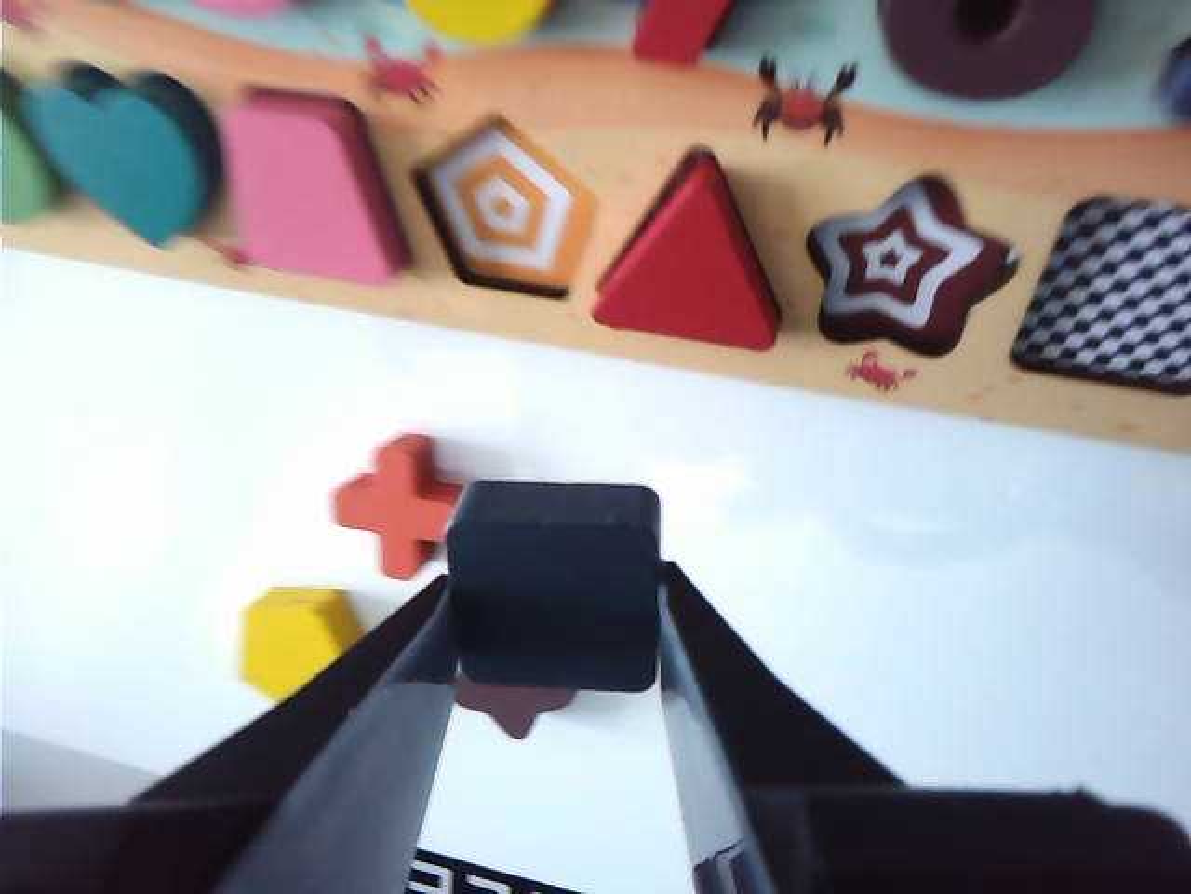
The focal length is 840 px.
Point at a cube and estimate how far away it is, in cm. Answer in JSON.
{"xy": [555, 585], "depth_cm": 11.9}
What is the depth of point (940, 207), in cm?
14.9
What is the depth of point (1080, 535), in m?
0.18
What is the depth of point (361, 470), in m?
0.22
